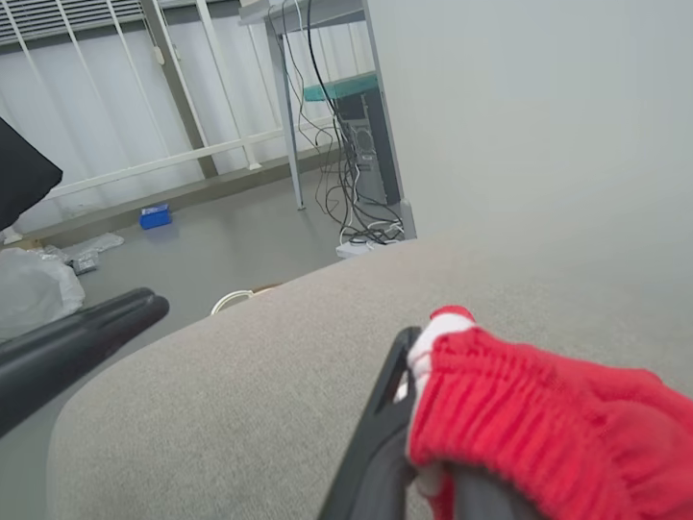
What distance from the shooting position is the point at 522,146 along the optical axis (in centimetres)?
80.3

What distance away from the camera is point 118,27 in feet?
7.28

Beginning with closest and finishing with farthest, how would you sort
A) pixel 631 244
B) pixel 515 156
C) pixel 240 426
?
pixel 240 426 < pixel 631 244 < pixel 515 156

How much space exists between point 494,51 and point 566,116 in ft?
0.59

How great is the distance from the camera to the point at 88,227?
2279 mm

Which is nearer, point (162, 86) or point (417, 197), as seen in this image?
point (417, 197)

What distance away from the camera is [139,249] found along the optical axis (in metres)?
2.02

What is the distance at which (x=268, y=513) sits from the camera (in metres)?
0.28

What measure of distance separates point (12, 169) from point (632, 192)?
1146 mm

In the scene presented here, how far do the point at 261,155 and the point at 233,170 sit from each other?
164 mm

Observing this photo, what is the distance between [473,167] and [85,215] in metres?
1.98

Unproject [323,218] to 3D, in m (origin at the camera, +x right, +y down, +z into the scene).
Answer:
(-0.086, -0.158, 1.887)

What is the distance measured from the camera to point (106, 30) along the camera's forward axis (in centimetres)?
223.0

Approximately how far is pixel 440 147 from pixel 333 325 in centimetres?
66.7

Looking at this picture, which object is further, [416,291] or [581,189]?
[581,189]

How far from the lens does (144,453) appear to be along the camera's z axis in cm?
37.2

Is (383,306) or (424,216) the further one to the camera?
(424,216)

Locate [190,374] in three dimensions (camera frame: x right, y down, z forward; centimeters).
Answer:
(-14.2, 10.7, 45.7)

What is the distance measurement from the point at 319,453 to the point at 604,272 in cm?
61.3

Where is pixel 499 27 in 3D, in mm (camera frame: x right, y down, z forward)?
(247, -378, 762)

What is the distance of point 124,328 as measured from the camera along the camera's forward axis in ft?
0.71

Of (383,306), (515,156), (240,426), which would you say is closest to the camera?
(240,426)

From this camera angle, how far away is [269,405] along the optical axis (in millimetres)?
370
